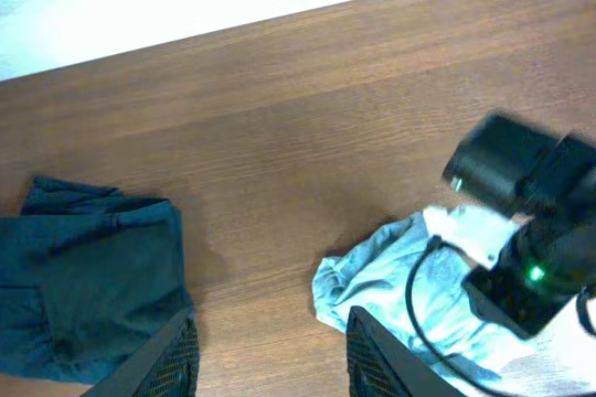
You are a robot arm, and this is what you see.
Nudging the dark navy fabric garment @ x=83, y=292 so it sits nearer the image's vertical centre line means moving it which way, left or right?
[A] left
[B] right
[B]
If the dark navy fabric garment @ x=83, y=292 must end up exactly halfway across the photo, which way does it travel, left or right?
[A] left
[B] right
[B]
